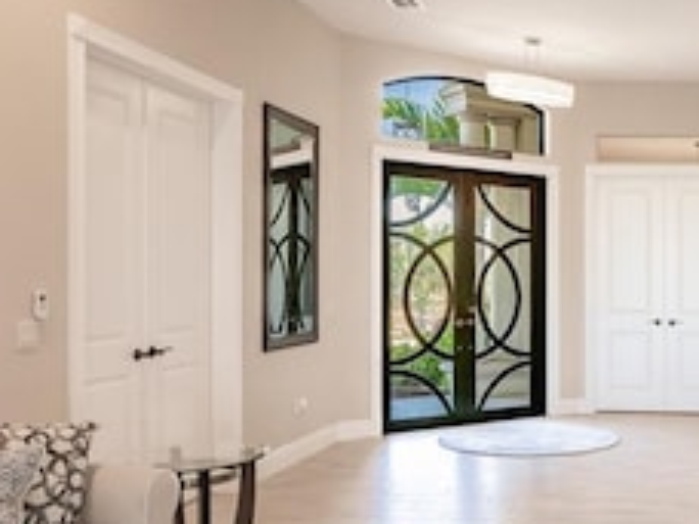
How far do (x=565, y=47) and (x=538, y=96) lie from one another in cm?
109

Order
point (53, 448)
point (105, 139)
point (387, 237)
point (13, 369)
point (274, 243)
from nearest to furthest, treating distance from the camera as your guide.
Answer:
point (53, 448) < point (13, 369) < point (105, 139) < point (274, 243) < point (387, 237)

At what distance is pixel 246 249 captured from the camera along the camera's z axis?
572 cm

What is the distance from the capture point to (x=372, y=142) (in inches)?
292

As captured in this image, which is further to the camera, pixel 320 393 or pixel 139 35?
pixel 320 393

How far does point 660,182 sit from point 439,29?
2716 mm

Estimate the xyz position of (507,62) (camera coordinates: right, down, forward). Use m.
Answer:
(1.42, -1.77, 7.81)

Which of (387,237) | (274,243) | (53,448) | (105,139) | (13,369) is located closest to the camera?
(53,448)

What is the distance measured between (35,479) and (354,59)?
198 inches

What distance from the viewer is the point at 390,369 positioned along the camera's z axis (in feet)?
25.1

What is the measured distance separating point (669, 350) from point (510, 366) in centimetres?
155

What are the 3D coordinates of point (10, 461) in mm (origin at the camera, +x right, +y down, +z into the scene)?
(-896, 563, 2801)

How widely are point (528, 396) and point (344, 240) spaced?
2375 millimetres

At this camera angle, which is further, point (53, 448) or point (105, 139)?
point (105, 139)

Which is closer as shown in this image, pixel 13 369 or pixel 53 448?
pixel 53 448

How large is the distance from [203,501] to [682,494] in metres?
2.86

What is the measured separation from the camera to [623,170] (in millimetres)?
8106

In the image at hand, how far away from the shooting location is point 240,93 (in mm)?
5626

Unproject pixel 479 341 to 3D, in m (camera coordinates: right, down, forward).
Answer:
(1.20, 0.72, 7.98)

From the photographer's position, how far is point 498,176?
7996 millimetres

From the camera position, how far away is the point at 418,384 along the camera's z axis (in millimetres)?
7730

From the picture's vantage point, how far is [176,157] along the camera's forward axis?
526 cm

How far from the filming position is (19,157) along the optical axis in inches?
153
